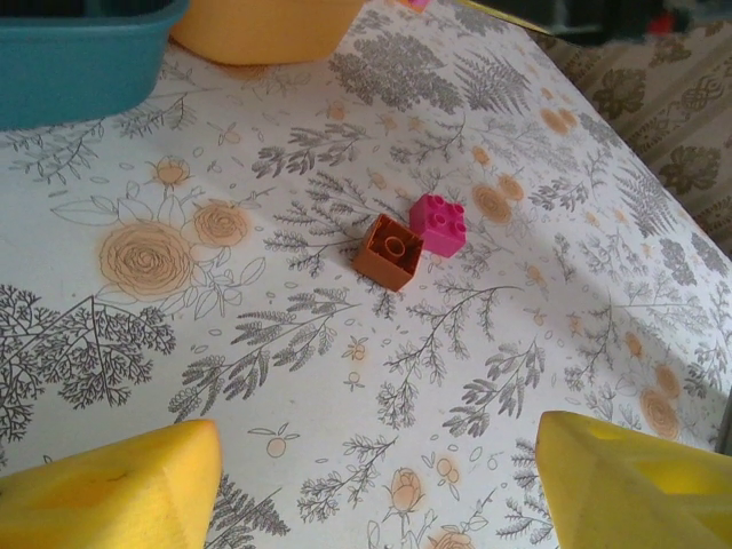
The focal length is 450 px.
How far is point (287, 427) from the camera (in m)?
0.20
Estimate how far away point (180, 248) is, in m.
0.21
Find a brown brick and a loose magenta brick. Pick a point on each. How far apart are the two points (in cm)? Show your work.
Brown brick: pixel (389, 251), depth: about 24.9 cm
Loose magenta brick: pixel (439, 223), depth: about 28.0 cm
Gap in the image plane: about 3.8 cm
Depth gap = 28.0 - 24.9 = 3.1 cm
Straight-line distance = sqrt(gap in the image plane^2 + depth gap^2) = sqrt(3.8^2 + 3.1^2) = 4.9 cm
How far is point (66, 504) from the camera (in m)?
0.07
